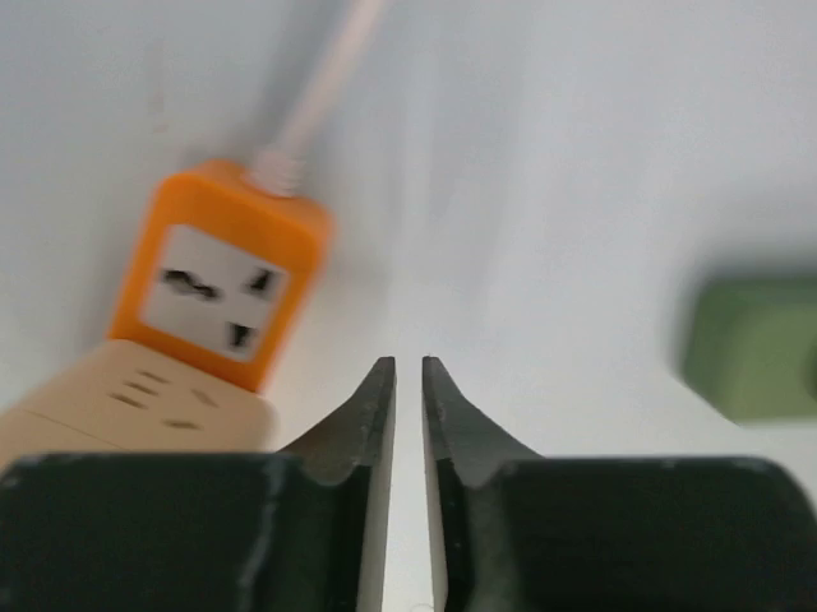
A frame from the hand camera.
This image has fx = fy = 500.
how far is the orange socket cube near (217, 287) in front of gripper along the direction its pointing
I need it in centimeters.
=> 1.5cm
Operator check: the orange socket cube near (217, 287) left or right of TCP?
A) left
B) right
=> A)
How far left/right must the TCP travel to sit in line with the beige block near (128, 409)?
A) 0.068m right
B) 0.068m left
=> B)
